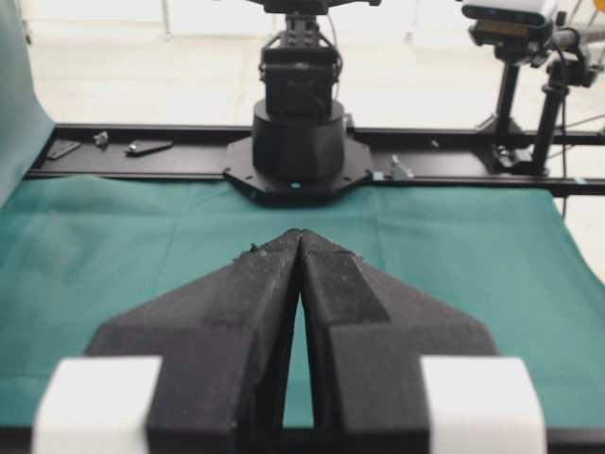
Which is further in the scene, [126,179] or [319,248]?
[126,179]

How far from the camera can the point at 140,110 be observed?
2.66 m

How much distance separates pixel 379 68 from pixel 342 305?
3.23m

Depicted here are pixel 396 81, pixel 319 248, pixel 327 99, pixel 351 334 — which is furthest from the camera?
pixel 396 81

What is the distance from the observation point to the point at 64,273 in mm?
581

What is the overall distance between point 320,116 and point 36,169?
1.177 ft

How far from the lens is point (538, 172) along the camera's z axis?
798mm

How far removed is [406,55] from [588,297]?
2939 mm

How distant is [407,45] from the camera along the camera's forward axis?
11.388 ft

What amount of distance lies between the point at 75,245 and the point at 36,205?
0.309ft

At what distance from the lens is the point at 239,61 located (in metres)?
3.16

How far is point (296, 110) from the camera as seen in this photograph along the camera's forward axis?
0.68 m

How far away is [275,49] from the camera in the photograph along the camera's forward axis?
0.65m

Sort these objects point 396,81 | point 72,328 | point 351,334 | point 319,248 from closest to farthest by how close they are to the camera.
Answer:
point 351,334 → point 319,248 → point 72,328 → point 396,81

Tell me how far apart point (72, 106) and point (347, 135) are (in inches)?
84.13

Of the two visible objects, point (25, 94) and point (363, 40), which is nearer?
point (25, 94)

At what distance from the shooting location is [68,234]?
2.087ft

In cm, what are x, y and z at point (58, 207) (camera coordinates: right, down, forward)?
(-26.3, -1.8, 67.6)

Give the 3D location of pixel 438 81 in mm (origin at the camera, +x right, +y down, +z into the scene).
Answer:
(741, -718, 3042)

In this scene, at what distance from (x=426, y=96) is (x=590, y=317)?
8.041 feet

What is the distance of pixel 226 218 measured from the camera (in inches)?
26.61

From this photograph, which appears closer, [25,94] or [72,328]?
[72,328]

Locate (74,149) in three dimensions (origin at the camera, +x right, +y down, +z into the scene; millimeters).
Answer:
(-289, -98, 799)
